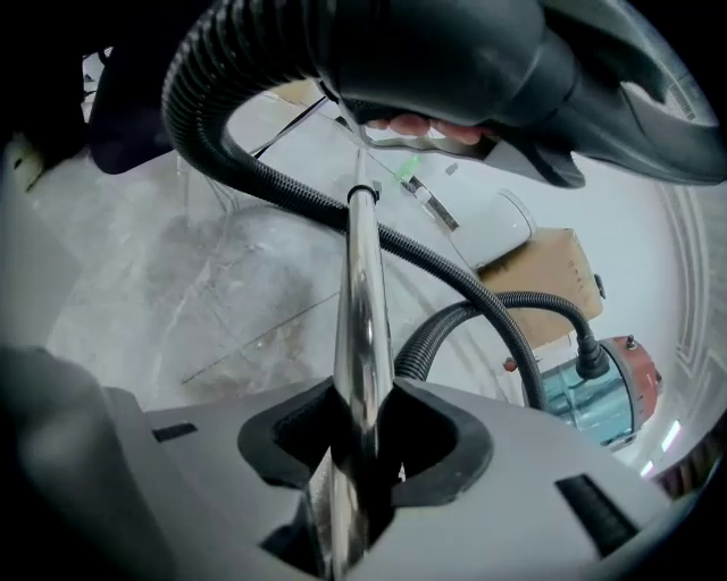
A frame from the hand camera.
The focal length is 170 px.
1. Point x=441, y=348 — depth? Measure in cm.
Maybe 26 cm.
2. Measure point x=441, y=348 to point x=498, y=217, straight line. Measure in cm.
My estimate is 103 cm.
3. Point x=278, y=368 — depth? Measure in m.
About 0.11 m.
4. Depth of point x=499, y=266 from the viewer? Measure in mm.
The camera is 916 mm from point x=499, y=266.
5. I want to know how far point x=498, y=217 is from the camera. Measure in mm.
Roughly 825 mm.
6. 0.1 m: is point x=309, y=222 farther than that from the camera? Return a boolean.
true
